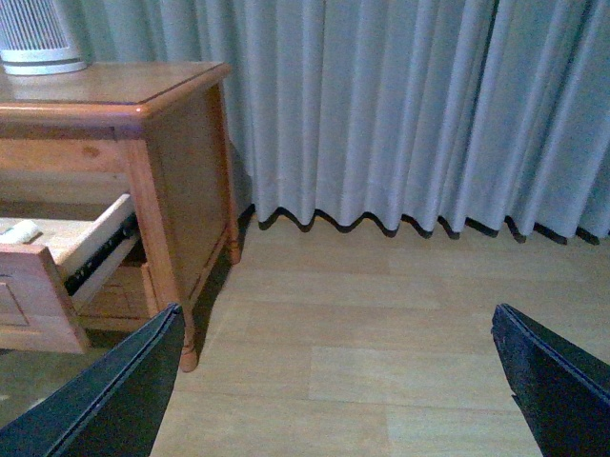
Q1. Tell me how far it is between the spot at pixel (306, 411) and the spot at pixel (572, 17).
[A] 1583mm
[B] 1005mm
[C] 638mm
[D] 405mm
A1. B

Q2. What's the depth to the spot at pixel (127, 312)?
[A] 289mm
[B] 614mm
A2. B

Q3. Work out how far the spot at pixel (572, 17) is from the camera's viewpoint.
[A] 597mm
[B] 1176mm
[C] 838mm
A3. C

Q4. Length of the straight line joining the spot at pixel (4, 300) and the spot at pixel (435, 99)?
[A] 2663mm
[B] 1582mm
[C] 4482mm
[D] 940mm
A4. D

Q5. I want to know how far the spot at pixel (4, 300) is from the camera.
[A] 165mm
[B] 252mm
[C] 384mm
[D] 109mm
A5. C

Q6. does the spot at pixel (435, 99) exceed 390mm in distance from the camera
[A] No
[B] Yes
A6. B

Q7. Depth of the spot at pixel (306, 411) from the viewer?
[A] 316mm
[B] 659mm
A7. B

